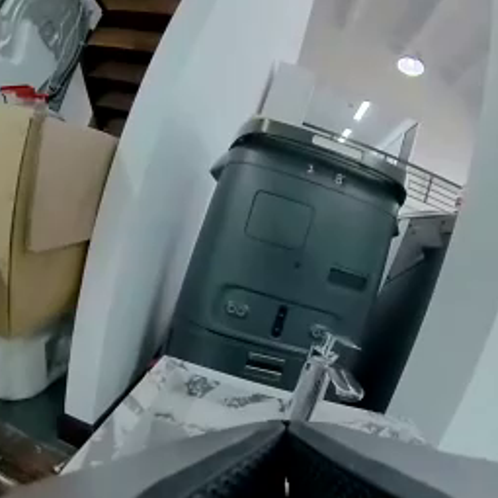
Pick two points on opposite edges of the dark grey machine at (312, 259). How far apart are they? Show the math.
Real span ≈ 51.5 cm
Endpoints: (202, 228), (382, 280)
Span in the image = √((382 − 202)² + (280 − 228)²) = 187 px
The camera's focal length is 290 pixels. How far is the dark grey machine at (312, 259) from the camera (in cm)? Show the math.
Distance from the camera = focal length × real span / span in the image = 290 × 51.5 / 187 = 79.9 cm
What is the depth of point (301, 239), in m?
0.75
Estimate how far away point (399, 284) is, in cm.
108.0
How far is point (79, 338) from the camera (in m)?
0.68
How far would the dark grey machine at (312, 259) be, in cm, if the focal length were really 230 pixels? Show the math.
Distance from the camera = focal length × real span / span in the image = 230 × 51.5 / 187 = 63.3 cm
